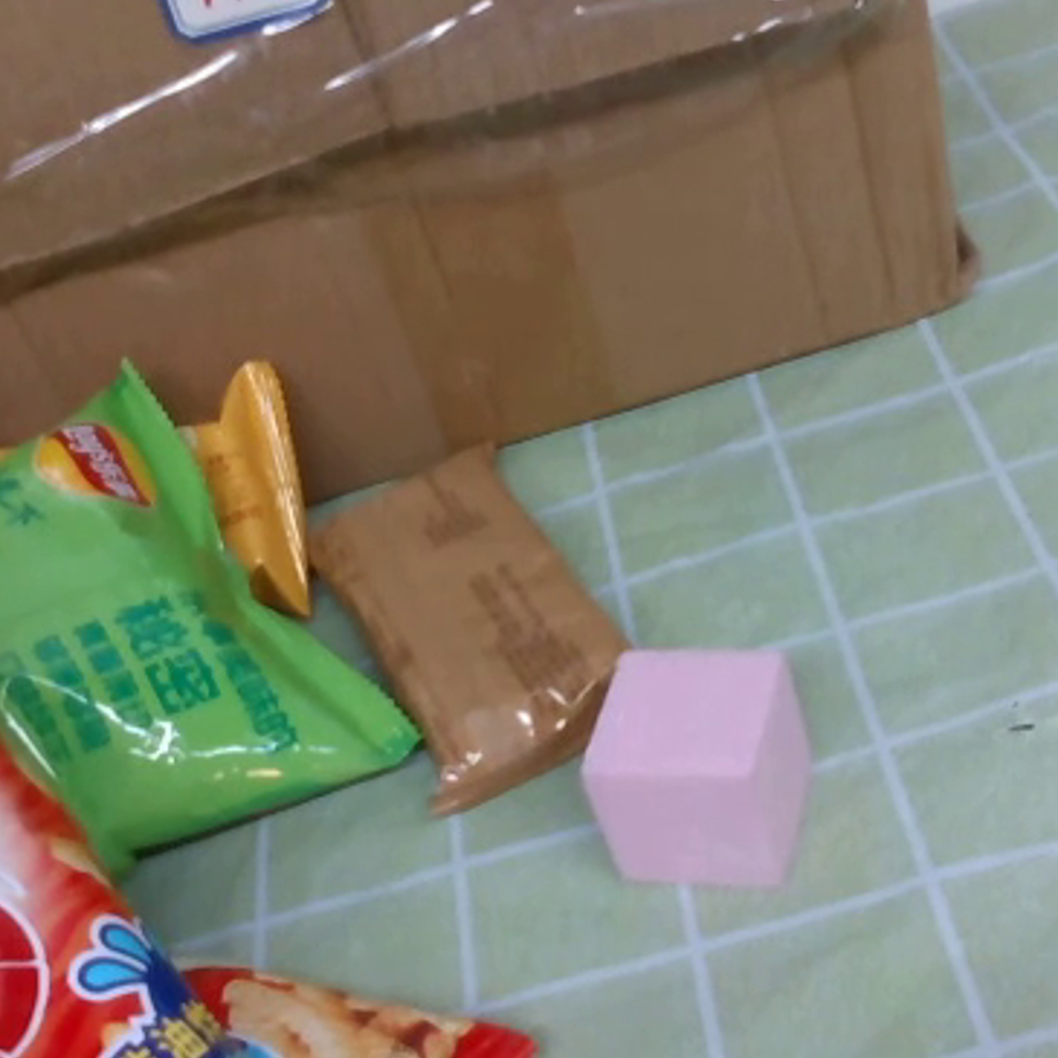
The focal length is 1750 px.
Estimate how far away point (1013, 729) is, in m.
0.382
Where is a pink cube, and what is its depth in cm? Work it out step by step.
Location: (700, 763)
Opposite edges: (695, 650), (695, 882)
Size in the image = 882 - 650 = 232 px
True size ≈ 5.0 cm
Depth = focal length × true size / size in the image = 1750 × 5.0 / 232 = 37.7 cm
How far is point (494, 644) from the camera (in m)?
0.433
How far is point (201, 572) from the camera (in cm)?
44.4
